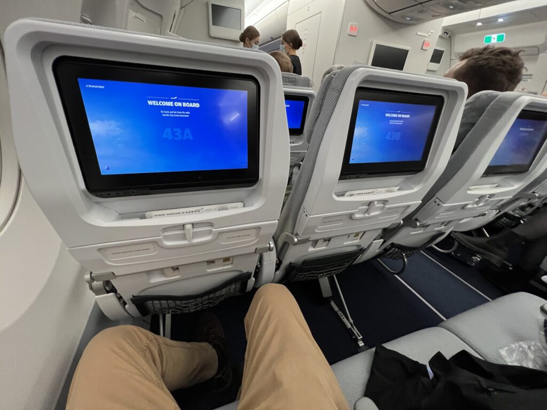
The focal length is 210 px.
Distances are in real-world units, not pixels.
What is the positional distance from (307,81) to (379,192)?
6.94ft

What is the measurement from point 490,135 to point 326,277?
4.46 ft

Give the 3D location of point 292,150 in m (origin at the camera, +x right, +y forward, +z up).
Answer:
(0.22, 2.35, 0.61)

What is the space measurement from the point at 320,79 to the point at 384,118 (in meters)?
5.27

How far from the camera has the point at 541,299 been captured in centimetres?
131

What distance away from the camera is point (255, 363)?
826 mm

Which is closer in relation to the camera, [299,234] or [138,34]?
[138,34]

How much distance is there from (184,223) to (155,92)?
392mm

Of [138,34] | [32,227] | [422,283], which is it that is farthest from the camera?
[422,283]

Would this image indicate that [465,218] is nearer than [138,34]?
No

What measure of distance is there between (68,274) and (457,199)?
2.24 meters

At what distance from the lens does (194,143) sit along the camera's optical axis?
67 centimetres

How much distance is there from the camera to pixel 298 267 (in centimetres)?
124

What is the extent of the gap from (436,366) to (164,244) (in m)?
1.16

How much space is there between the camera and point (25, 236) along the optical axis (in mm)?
877

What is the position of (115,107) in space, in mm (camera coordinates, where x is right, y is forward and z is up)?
(-424, 568, 262)

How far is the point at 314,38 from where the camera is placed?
5270 millimetres

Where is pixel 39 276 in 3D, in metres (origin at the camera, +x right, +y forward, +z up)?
(-1.01, 0.92, -0.31)

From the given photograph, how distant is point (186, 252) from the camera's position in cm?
80

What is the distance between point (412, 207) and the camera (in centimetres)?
116

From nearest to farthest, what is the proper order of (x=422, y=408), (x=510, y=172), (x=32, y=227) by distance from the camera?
(x=422, y=408) < (x=32, y=227) < (x=510, y=172)

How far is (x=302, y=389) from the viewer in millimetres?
694

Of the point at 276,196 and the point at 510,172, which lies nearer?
the point at 276,196
